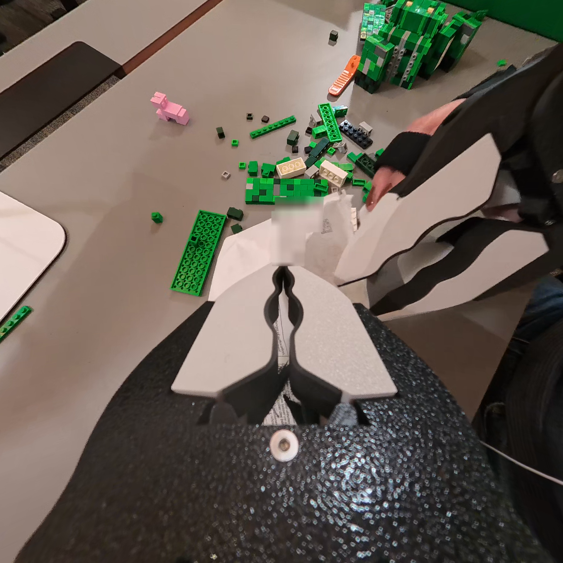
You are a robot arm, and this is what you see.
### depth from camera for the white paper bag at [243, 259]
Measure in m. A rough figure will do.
0.23m

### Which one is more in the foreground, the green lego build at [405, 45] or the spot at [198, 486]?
the spot at [198, 486]

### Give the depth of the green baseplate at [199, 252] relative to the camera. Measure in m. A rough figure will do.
0.26m

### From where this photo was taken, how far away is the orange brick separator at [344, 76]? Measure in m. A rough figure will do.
0.33m

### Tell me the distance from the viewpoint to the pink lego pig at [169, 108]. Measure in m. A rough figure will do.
0.30m

